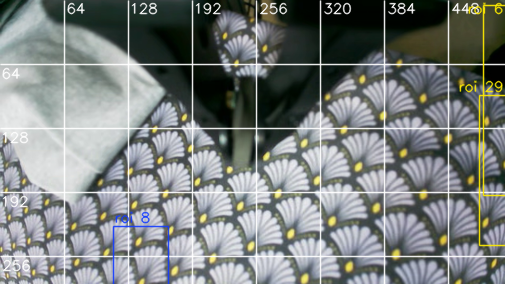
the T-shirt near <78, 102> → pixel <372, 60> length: 0.228 m.
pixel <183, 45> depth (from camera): 0.065 m.
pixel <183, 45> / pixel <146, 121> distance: 0.139 m.
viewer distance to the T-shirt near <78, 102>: 0.169 m.
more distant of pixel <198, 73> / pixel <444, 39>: Pixel <444, 39>.
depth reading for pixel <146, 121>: 0.185 m.
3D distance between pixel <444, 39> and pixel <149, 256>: 1.313 m.
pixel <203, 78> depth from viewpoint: 0.077 m.
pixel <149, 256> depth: 0.157 m.
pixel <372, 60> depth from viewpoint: 0.156 m.
